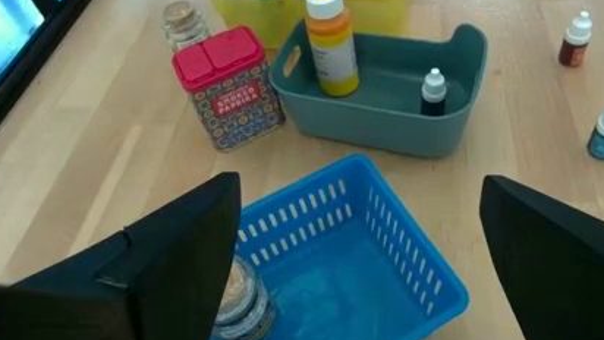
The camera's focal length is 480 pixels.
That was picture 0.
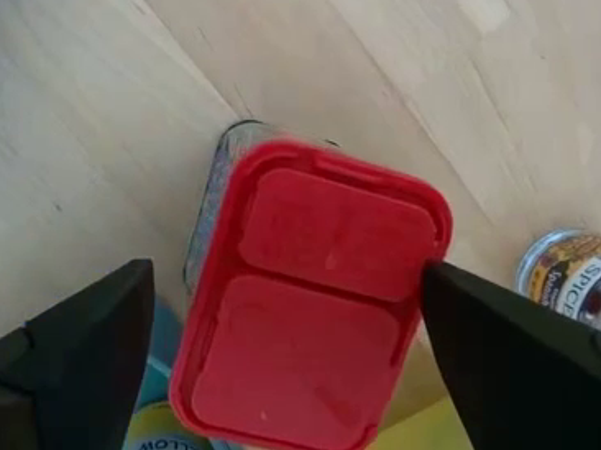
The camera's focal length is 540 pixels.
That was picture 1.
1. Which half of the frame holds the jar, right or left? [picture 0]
left
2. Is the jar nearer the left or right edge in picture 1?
right
